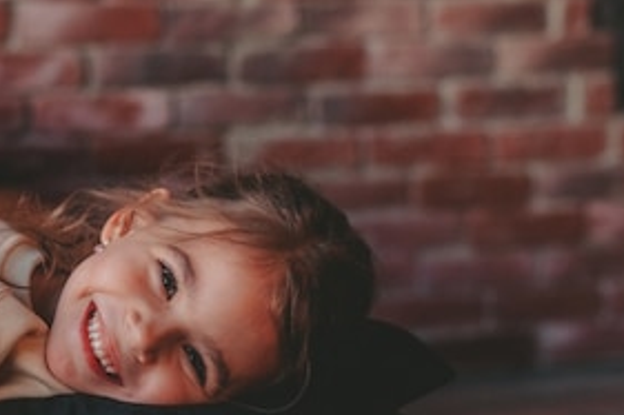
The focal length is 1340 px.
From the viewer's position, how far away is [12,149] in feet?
7.66

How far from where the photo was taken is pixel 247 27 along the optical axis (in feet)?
7.98

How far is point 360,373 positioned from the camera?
1.22 metres

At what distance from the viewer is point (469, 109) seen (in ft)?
8.40

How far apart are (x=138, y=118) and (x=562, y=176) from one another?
0.82 meters

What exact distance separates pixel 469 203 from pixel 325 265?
57.1 inches

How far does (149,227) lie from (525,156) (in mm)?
1517

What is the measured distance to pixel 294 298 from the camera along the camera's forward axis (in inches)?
44.1

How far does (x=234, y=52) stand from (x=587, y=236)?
0.77 metres

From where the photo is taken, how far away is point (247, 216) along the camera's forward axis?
1152 mm

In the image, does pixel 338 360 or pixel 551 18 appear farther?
pixel 551 18

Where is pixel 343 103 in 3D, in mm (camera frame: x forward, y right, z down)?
(2493, 56, -192)

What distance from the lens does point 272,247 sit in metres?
1.13

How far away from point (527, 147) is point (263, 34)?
1.82 ft

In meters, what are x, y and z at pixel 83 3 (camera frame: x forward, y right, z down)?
(2.34, -0.40, -0.36)

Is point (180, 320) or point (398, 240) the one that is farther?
point (398, 240)

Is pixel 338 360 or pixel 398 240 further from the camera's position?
pixel 398 240

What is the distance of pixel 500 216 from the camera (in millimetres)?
2594

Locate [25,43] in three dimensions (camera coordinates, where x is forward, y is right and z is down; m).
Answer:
(2.32, -0.50, -0.29)

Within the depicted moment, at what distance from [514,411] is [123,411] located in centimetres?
140

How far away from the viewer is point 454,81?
255cm
